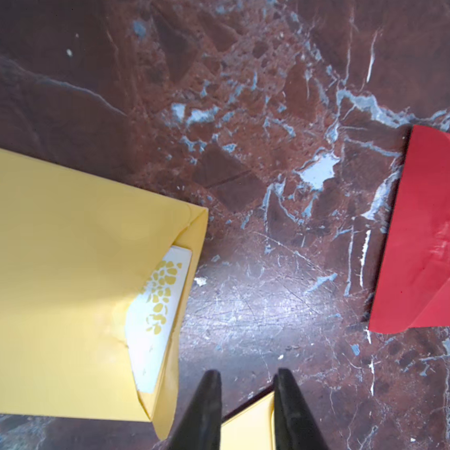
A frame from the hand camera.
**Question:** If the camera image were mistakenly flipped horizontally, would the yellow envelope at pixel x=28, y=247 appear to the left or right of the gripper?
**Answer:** right

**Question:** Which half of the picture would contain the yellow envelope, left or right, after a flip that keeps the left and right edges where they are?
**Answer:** left

